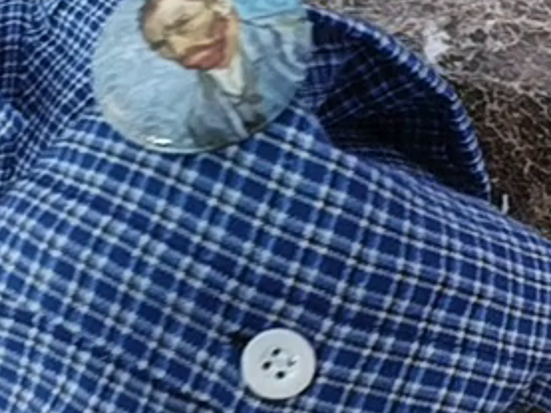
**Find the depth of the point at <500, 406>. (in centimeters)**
14

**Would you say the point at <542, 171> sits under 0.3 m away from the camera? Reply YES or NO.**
YES

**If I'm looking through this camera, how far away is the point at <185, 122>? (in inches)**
5

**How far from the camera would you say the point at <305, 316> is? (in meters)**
0.13

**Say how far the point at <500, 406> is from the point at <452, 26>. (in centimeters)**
13

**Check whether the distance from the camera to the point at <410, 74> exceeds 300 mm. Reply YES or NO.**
NO

